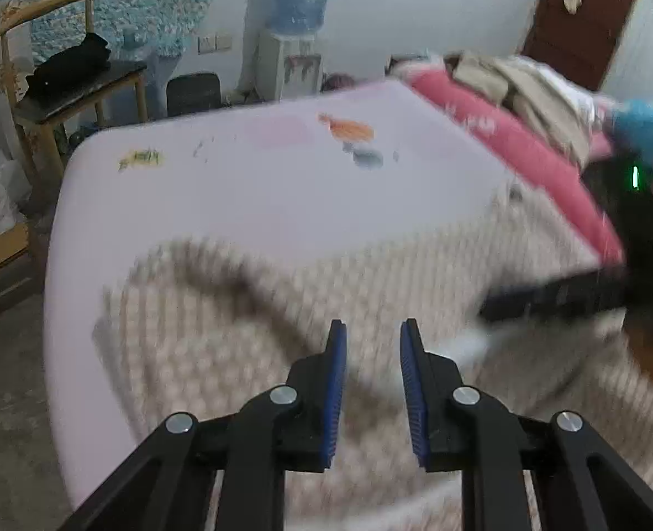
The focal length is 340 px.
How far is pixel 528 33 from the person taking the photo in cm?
190.3

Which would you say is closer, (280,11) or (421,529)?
(421,529)

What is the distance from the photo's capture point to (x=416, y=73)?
57.3 cm

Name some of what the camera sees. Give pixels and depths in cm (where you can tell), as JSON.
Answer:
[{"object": "pink quilt", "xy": [506, 144], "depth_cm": 43.8}, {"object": "wooden chair", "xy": [64, 88]}, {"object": "water dispenser", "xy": [296, 38]}]

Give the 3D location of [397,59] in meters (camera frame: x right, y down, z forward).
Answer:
(0.224, -0.696, 0.979)

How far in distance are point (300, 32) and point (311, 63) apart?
173 mm

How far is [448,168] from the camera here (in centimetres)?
39.9

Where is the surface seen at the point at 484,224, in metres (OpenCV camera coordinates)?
(0.145, -0.037, 0.288)

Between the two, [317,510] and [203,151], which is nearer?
[317,510]

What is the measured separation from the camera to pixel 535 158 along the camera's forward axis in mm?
414

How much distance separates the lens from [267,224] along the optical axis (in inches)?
12.07

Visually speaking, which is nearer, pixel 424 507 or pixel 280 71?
pixel 424 507

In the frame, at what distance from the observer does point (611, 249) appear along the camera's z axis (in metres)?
0.324

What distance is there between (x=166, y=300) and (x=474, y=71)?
0.629 meters

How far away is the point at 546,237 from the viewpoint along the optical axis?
293 mm

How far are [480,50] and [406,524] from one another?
8.649 ft

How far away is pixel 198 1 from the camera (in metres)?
1.039

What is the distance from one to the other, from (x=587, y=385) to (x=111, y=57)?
64.04 inches
